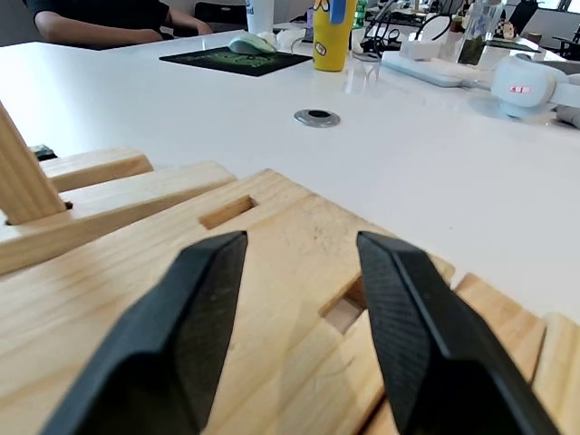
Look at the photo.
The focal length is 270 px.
camera to the spot at pixel [371, 82] distance pls
Answer:
About 51.1 cm from the camera.
Check: the seat board at [290, 227] nearer than 20 cm to camera?
Answer:
yep
Which has more distance from the camera: the spot at pixel [332, 205] or the spot at pixel [304, 376]?
Answer:
The spot at pixel [332, 205].
Between the seat board at [290, 227] and the spot at pixel [304, 376], what's the distance?
Answer:
7.5 cm
What depth does the camera see the spot at pixel [162, 213] at?
Answer:
About 14.9 cm from the camera.
